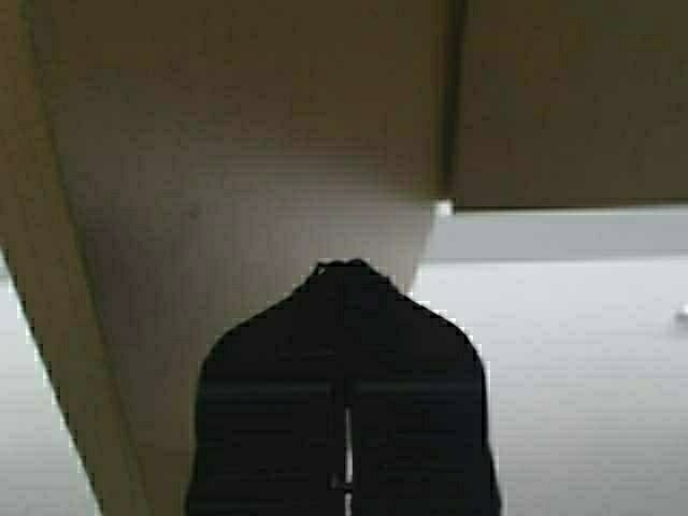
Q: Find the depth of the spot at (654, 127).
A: About 20 inches
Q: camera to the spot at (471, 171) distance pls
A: About 20 inches
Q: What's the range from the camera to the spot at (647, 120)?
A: About 20 inches
